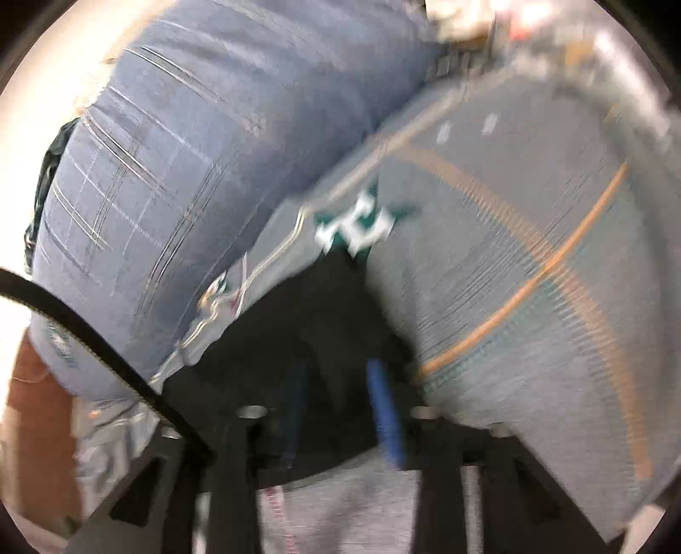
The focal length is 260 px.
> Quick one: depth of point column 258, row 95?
Roughly 251 millimetres
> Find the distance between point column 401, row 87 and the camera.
Roughly 273 millimetres
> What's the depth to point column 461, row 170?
Roughly 173 millimetres
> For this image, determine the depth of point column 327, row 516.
Roughly 128 millimetres
